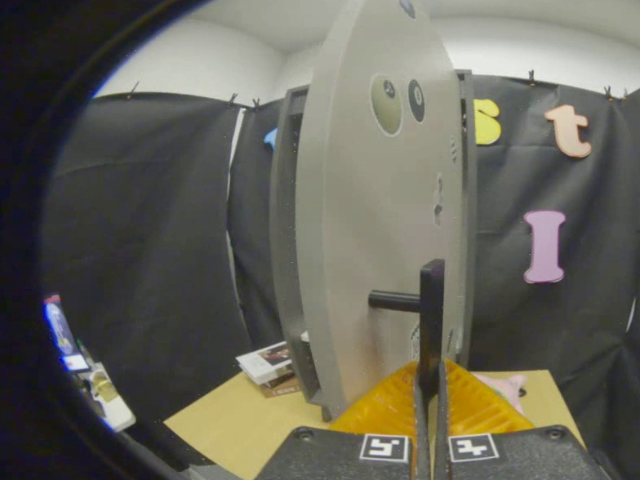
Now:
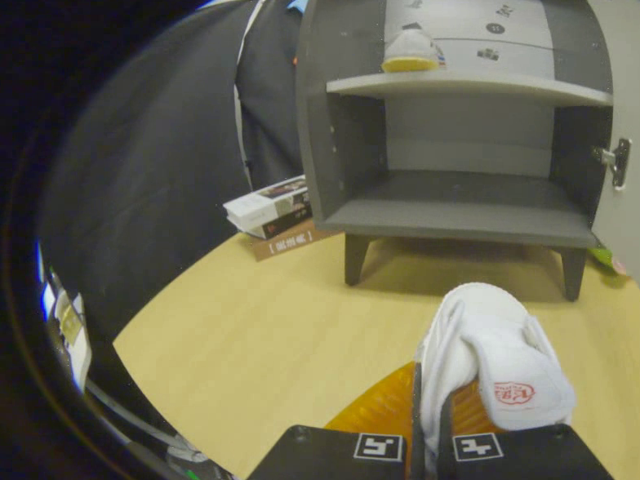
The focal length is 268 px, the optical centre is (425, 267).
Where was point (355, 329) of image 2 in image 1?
hidden
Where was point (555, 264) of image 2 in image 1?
hidden
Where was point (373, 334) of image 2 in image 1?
hidden
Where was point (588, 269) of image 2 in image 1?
hidden
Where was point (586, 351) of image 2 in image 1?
hidden
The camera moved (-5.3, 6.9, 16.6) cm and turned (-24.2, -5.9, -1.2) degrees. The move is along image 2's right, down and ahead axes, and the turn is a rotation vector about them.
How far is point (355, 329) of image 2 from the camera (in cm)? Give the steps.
Same point in image 1: hidden, so can't triangulate
Depth ≈ 30.7 cm
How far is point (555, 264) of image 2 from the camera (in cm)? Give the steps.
Same point in image 1: hidden, so can't triangulate
Depth ≈ 41.6 cm
